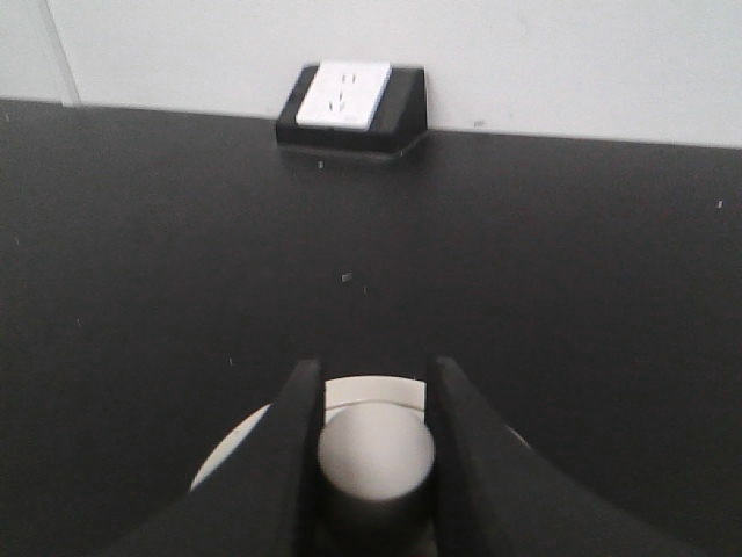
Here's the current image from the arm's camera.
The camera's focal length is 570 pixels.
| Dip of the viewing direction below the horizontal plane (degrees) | 33 deg |
